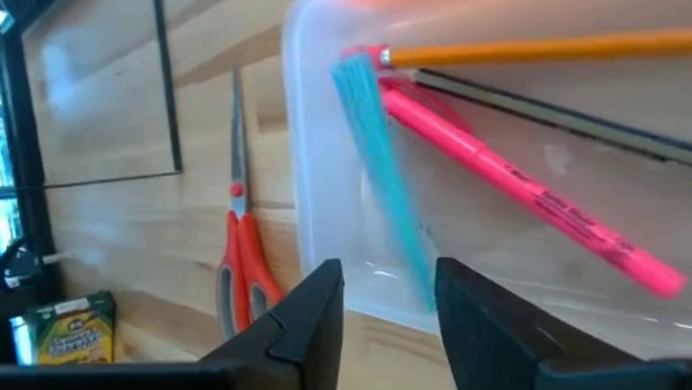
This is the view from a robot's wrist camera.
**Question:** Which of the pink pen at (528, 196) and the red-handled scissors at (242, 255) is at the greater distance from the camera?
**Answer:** red-handled scissors

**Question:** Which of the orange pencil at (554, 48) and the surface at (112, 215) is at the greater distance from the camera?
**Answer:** surface at (112, 215)

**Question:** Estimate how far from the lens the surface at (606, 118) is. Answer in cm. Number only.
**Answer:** 14

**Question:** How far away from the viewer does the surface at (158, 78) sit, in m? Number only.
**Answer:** 0.35

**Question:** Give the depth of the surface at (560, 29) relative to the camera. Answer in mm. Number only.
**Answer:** 146

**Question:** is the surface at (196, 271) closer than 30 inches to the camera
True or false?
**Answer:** True.

